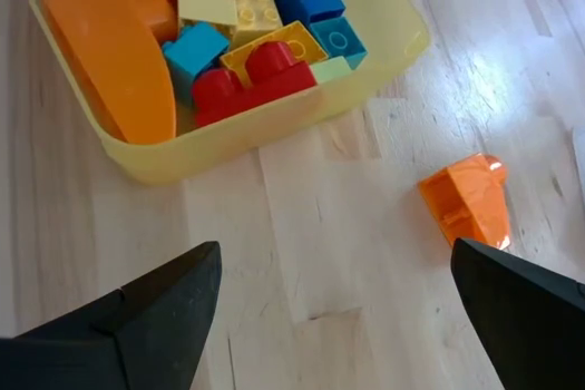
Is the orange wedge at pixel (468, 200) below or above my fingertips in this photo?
above
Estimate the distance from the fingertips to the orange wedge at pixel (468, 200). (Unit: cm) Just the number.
15.1
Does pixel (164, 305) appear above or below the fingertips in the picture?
below
